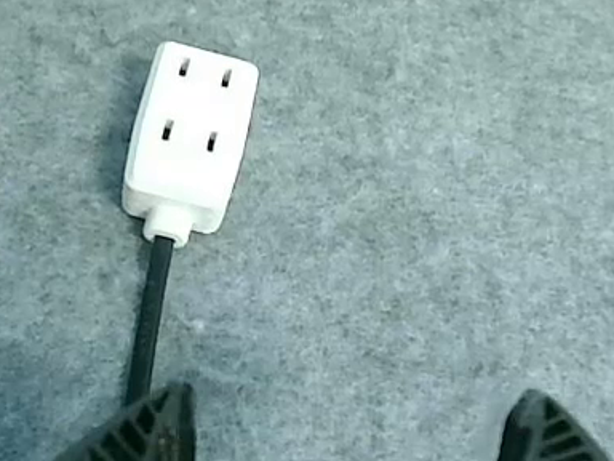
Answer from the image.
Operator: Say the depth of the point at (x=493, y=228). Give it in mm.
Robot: About 226 mm.
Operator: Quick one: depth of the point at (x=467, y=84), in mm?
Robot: About 257 mm.
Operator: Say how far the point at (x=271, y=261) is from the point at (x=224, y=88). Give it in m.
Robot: About 0.050 m.
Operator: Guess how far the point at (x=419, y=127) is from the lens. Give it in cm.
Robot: About 23.7 cm.
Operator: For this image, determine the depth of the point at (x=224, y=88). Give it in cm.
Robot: About 20.3 cm.
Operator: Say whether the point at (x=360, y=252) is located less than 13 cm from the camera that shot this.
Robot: No.
